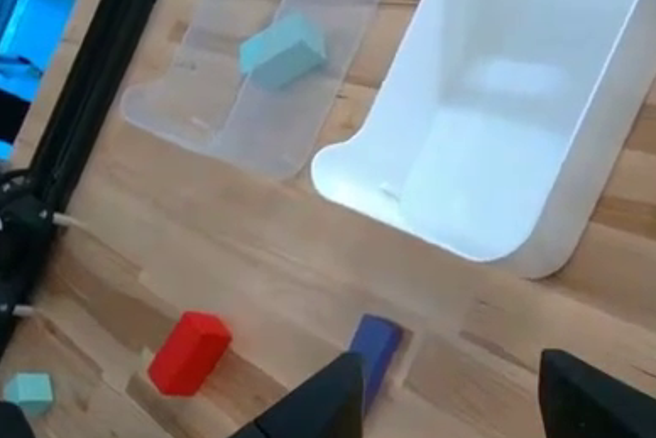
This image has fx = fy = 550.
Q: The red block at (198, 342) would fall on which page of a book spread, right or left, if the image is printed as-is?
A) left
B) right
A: A) left
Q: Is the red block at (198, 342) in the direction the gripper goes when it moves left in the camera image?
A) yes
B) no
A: A) yes
